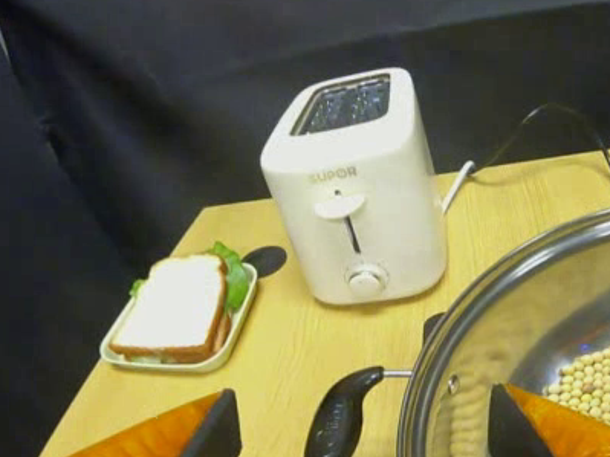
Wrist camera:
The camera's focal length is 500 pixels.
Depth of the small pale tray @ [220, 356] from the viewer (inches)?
14.2 in
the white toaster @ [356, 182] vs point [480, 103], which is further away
point [480, 103]
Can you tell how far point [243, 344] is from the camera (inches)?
15.3 in
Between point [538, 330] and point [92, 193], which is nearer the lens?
point [538, 330]
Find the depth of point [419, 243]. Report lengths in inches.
14.0 in
